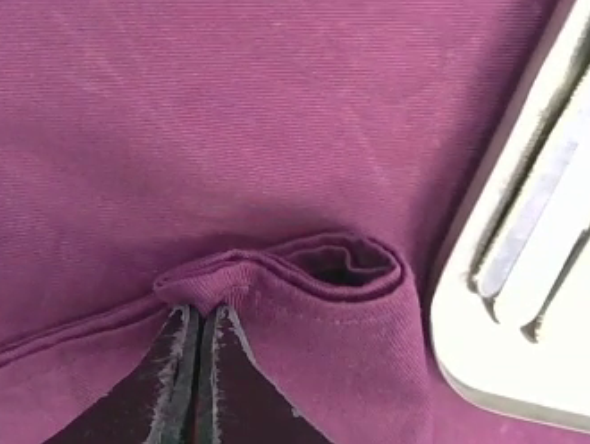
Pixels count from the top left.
**Question:** Please report the distance between the lens and pixel (311, 303).
**Answer:** It's about 6.0 inches away.

**Question:** From this vantage point, how far off is pixel (310, 405)?
**Answer:** It's about 6.7 inches away.

**Question:** how far pixel (9, 398) from pixel (311, 303)
**Answer:** It comes to 2.8 inches.

**Question:** What is the distance between the camera and pixel (490, 414)?
**Answer:** Around 7.7 inches.

**Question:** Estimate the distance from the camera to pixel (260, 271).
**Answer:** Roughly 5.9 inches from the viewpoint.

**Question:** Camera distance of pixel (403, 375)?
**Answer:** The camera is 6.7 inches from pixel (403, 375).

**Question:** What's the depth of pixel (40, 287) in this frame?
**Answer:** I'd say 5.7 inches.

